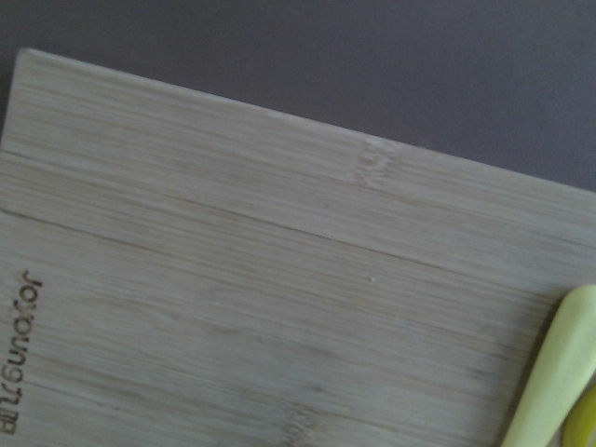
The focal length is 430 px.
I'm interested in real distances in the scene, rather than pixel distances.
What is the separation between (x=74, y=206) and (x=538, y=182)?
0.585ft

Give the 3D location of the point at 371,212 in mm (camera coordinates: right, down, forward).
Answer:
(27, -4, 164)

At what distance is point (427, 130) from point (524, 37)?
52 mm

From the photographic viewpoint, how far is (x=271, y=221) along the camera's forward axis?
166 millimetres

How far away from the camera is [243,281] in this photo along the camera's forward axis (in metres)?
0.169

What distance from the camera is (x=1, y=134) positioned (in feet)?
0.586

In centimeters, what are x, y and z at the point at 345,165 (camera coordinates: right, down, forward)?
(1.7, -2.2, 16.3)

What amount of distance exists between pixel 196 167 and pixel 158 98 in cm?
3.0

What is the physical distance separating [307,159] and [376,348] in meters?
0.079

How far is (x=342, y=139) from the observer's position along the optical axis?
16.3cm

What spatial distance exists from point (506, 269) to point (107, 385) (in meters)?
0.165

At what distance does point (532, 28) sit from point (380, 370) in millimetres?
148

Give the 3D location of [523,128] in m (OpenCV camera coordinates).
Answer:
(0.090, -0.038, 0.173)

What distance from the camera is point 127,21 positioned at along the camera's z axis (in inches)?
6.93

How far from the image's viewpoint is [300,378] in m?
0.172

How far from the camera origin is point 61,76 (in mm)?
165

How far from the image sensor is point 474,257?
0.538ft

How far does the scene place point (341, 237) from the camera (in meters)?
0.166
